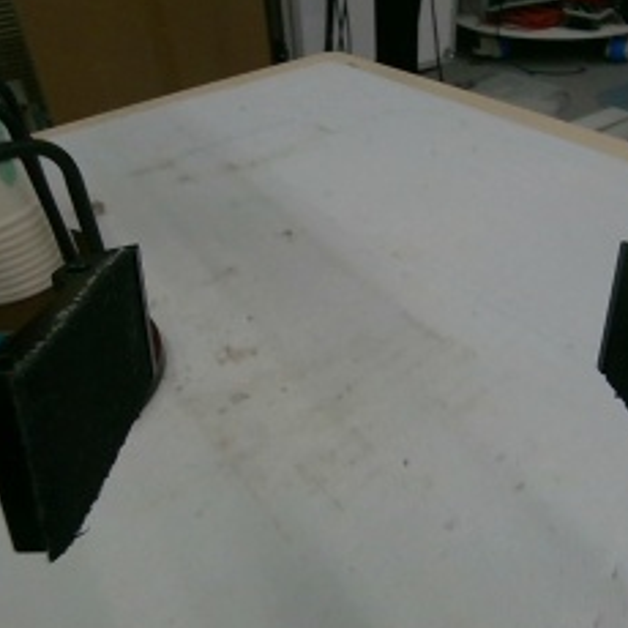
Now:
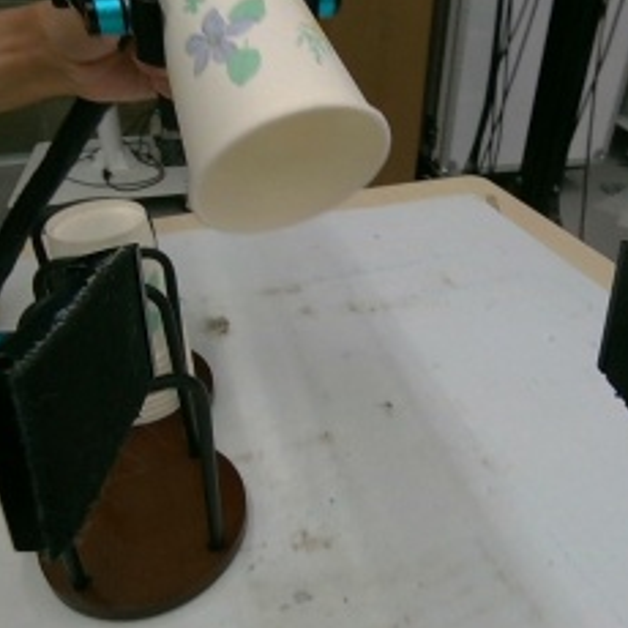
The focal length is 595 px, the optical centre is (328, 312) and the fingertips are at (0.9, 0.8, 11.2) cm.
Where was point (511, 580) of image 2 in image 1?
[441, 334]
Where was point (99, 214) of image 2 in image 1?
out of view
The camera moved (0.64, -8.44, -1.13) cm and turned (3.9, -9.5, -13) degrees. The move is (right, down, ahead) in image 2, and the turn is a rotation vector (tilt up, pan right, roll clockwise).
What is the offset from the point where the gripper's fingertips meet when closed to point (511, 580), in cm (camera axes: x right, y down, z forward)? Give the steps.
Same point in image 1: (441, 334)
Lens distortion: small
Without the rotation = (441, 334) rotated by (-3.9, 9.5, 13) degrees = (535, 414)
Parallax in y = 414 - 580 = -166 px
Pixels from centre = 414 - 312 = 102 px
Depth = (focal length · move down - pixels from centre · move ahead) / parallax = (595 · (-8.44) - 102 · (-1.13)) / (-166) = (-5021.8 - (-115.26)) / (-166) = -4906.54 / (-166) = 29.6 cm
Right of the camera ≈ 9.2 cm
Down from the camera ≈ 13.4 cm
From the fingertips = (right, down, depth) - fingertips = (9.2, 13.4, 29.6) - (0.9, 0.8, 11.2) = (8.3, 12.6, 18.4) cm
If I closed now, would that point be between the fingertips? no
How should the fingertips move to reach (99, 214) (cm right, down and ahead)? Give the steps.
Same point in image 1: out of view, so can't triangulate
Estimated depth ≈ 32.6 cm
Right of the camera = (x - centre x) · depth / focal length = (99 - 328) · 32.6 / 595 = -12.5 cm
Down from the camera = (y - centre y) · depth / focal length = (214 - 312) · 32.6 / 595 = -5.4 cm
From the fingertips = (right, down, depth) - fingertips = (-12.5, -5.4, 32.6) - (0.9, 0.8, 11.2) = (-13.4, -6.2, 21.4) cm
If I closed now, would that point be between the fingertips? no
